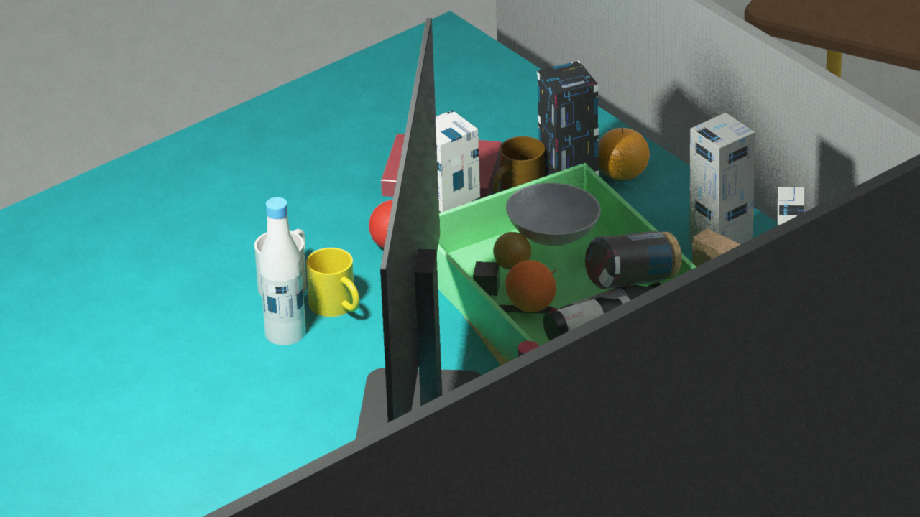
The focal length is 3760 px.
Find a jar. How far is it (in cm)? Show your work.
Pixel: (632, 259)
Edges: (585, 265), (680, 253)
Span in pixels = sqrt((680 - 585)^2 + (265 - 253)^2) = 96 px
Real span ≈ 14.2 cm
Depth = focal length * real span / span in pixels = 3760 * 14.2 / 96 = 556.2 cm
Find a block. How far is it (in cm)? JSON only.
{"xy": [487, 276], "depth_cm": 553.7}
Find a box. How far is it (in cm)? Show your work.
Pixel: (722, 179)
Edges: (721, 235), (722, 114)
Span in pixels = sqrt((722 - 721)^2 + (235 - 114)^2) = 121 px
Real span ≈ 18.1 cm
Depth = focal length * real span / span in pixels = 3760 * 18.1 / 121 = 562.4 cm
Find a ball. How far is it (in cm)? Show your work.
Pixel: (511, 249)
Edges: (495, 257), (528, 240)
Span in pixels = sqrt((528 - 495)^2 + (257 - 240)^2) = 37 px
Real span ≈ 5.5 cm
Depth = focal length * real span / span in pixels = 3760 * 5.5 / 37 = 558.9 cm
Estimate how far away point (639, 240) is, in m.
5.436
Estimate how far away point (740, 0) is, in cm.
740.1
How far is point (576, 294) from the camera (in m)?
5.553
